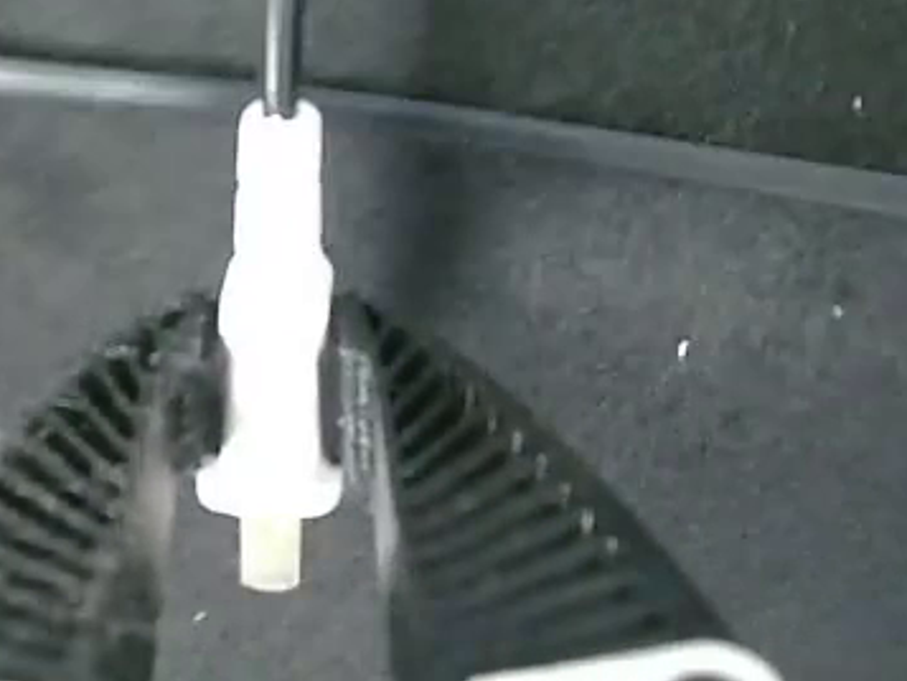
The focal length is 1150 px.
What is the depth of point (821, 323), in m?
0.146
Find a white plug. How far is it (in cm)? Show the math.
Location: (270, 478)
Endpoints: (268, 115), (268, 590)
Span in pixels = 590 - 115 = 475 px
Actual span: about 5.3 cm
Depth = focal length * actual span / span in pixels = 1150 * 5.3 / 475 = 12.8 cm
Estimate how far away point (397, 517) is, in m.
0.097
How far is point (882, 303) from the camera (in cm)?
14.5
